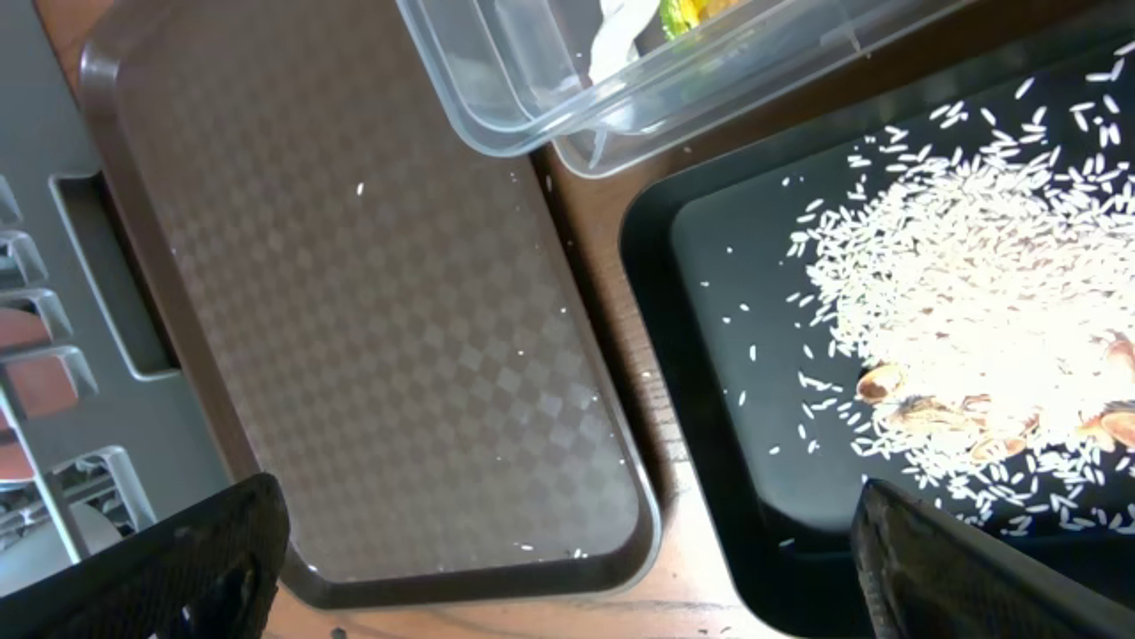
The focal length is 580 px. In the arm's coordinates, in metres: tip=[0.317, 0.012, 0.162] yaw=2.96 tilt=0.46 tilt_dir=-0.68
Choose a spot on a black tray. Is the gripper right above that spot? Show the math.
Black tray: at (712, 220)
Going straight down, the gripper lands at: (722, 325)
Error right in the picture ≈ -0.007 m
Error up in the picture ≈ 0.043 m
Picture right, in the arm's axes = (cos(yaw), sin(yaw)) = (cos(2.96), sin(2.96)) = (-0.984, 0.181)
Picture up, in the arm's axes = (-sin(yaw), cos(yaw)) = (-0.181, -0.984)
Move = error right × picture right + error up × picture up = -0.007 × (-0.984, 0.181) + 0.043 × (-0.181, -0.984) = (-0.001, -0.044) m
Goal = tip + move = (0.317, 0.012) + (-0.001, -0.044) = (0.316, -0.032) m
Length of the move = √((-0.001)² + (-0.044)²) = 0.044 m
Lined up (within 0.02 m)? 0.044 ≥ 0.02, so no
